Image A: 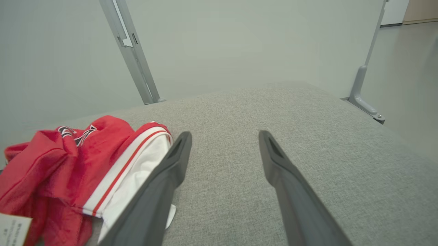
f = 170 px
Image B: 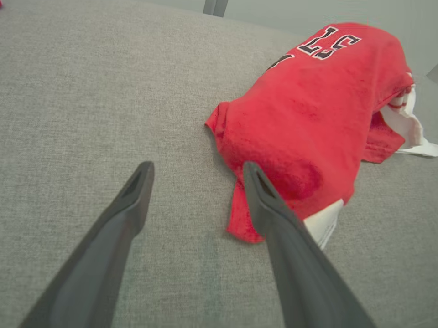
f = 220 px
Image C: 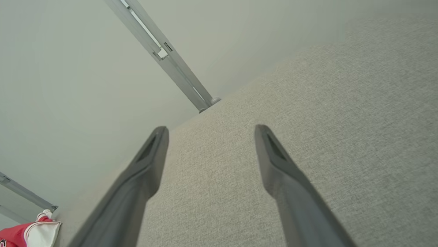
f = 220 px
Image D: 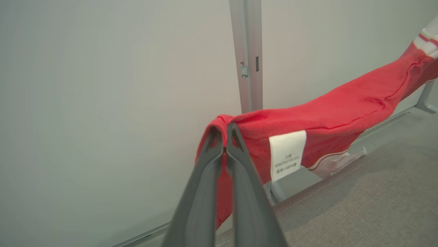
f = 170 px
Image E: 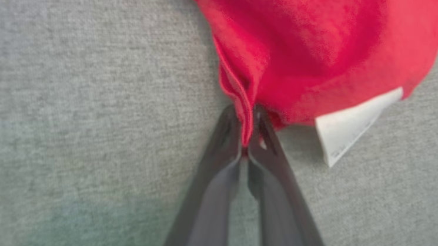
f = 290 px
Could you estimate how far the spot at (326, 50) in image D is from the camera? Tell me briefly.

414 millimeters or so.

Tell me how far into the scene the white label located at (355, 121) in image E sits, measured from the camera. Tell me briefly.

Depth: 86 millimeters.

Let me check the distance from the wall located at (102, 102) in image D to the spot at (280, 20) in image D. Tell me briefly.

Just about 383 millimeters.

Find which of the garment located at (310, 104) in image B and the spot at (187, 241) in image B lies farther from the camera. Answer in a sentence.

The farther one is the garment located at (310, 104) in image B.

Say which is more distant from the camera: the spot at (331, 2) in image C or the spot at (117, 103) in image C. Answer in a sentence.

The spot at (117, 103) in image C is further.

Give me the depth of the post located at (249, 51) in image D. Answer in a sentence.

It's 349 millimeters away.

